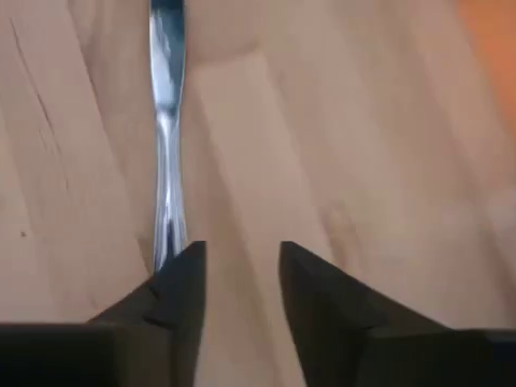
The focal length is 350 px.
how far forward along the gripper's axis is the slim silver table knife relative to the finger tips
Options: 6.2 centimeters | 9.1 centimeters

9.1 centimeters

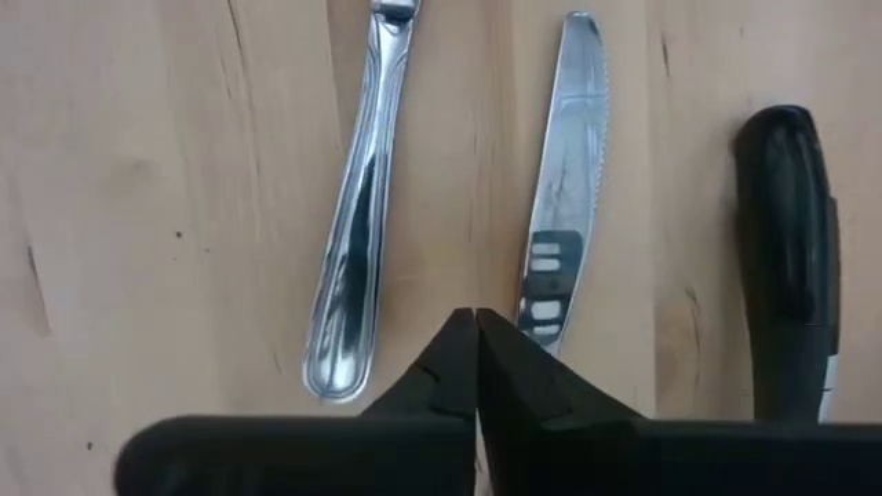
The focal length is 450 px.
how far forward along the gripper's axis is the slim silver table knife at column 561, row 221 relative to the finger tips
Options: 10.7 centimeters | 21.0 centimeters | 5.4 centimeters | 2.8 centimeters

2.8 centimeters

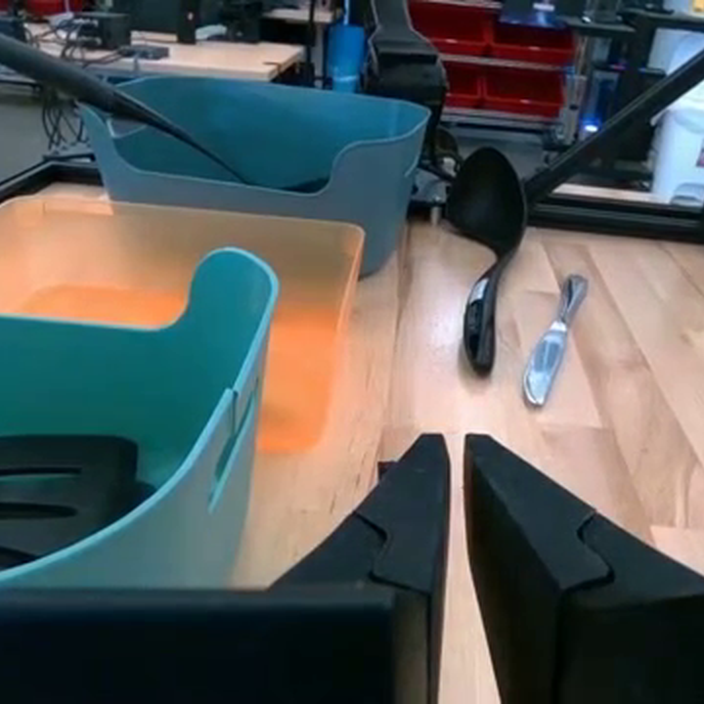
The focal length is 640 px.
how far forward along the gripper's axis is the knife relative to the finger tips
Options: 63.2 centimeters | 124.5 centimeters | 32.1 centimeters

32.1 centimeters

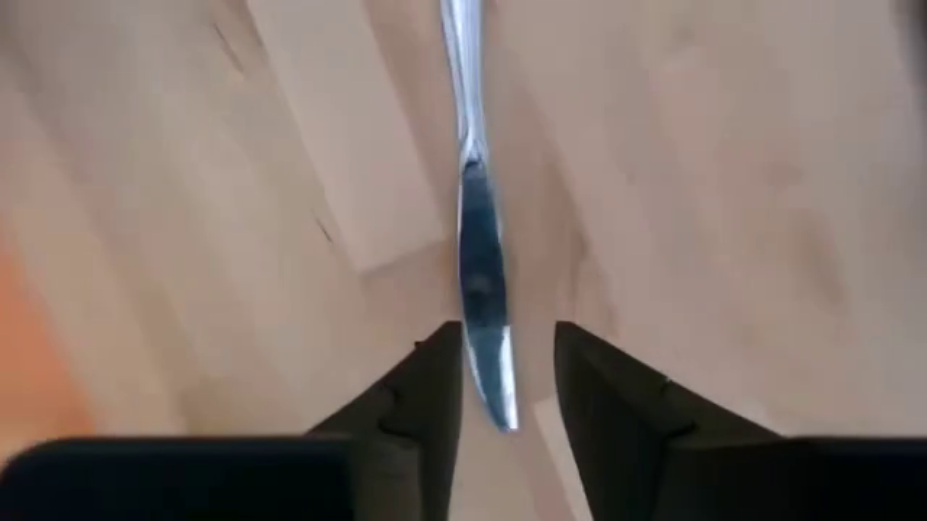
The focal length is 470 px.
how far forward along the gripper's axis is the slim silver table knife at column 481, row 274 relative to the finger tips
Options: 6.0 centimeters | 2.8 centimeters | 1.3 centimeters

6.0 centimeters

